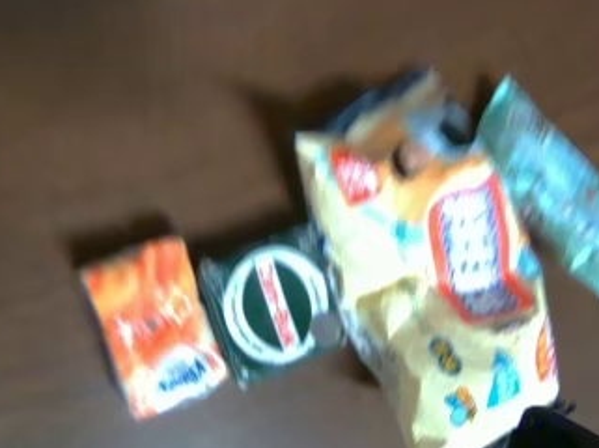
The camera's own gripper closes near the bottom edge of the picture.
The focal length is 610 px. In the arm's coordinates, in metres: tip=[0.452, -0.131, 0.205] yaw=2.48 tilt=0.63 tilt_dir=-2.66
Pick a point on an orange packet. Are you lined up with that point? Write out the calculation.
Orange packet: at (140, 286)
Going straight down, the gripper lands at: (94, 341)
Offset right in the image ≈ 0.017 m
Offset up in the image ≈ 0.027 m
Image right, in the arm's axes = (cos(yaw), sin(yaw)) = (cos(2.48), sin(2.48)) = (-0.789, 0.614)
Image up, in the arm's axes = (-sin(yaw), cos(yaw)) = (-0.614, -0.789)
Move = offset right × image right + offset up × image up = 0.017 × (-0.789, 0.614) + 0.027 × (-0.614, -0.789) = (-0.030, -0.011) m
Goal = tip + move = (0.452, -0.131) + (-0.030, -0.011) = (0.422, -0.142) m
Distance to move = √((-0.030)² + (-0.011)²) = 0.032 m
Lined up (within 0.02 m)? 0.032 ≥ 0.02, so no
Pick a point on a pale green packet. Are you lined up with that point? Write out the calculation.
Pale green packet: at (573, 206)
Going straight down, the gripper lands at: (94, 341)
Offset right in the image ≈ 0.262 m
Offset up in the image ≈ 0.075 m
Image right, in the arm's axes = (cos(yaw), sin(yaw)) = (cos(2.48), sin(2.48)) = (-0.789, 0.614)
Image up, in the arm's axes = (-sin(yaw), cos(yaw)) = (-0.614, -0.789)
Move = offset right × image right + offset up × image up = 0.262 × (-0.789, 0.614) + 0.075 × (-0.614, -0.789) = (-0.253, 0.102) m
Goal = tip + move = (0.452, -0.131) + (-0.253, 0.102) = (0.199, -0.029) m
Distance to move = √((-0.253)² + 0.102²) = 0.273 m
Lined up (within 0.02 m)? 0.273 ≥ 0.02, so no
